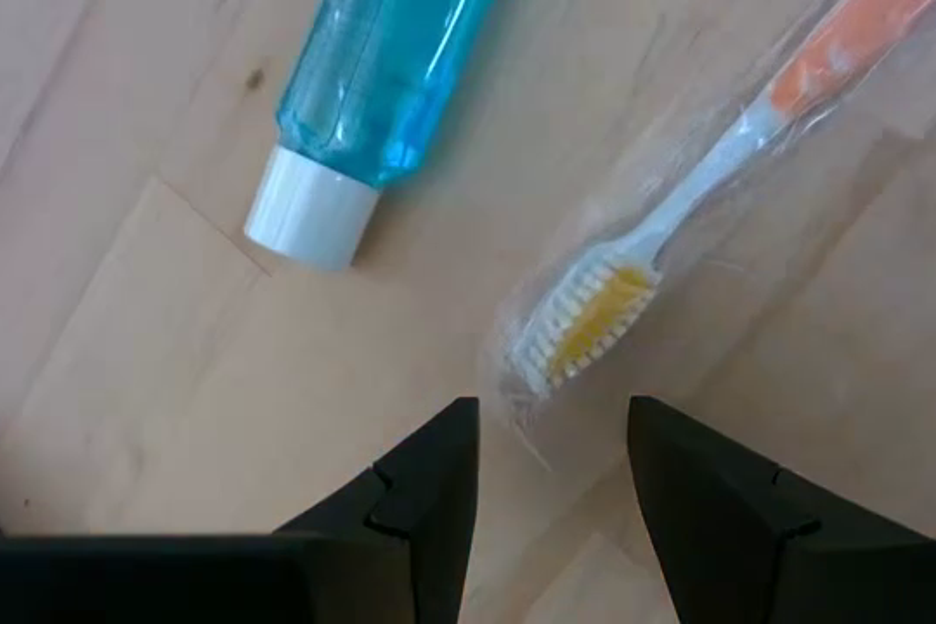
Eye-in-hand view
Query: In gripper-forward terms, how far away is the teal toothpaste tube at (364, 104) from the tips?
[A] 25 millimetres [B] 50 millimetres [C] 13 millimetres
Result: [C] 13 millimetres
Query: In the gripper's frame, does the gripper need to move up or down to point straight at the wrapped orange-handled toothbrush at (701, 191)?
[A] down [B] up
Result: [B] up
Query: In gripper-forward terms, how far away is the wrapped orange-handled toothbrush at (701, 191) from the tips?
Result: 8 millimetres
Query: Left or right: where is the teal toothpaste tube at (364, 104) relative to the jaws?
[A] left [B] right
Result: [A] left
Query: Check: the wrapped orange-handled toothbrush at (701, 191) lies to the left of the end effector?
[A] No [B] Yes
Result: [A] No
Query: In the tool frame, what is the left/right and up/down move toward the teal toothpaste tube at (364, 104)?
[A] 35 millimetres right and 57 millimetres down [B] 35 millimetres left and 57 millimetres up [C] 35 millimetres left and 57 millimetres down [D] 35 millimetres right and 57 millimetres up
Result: [B] 35 millimetres left and 57 millimetres up
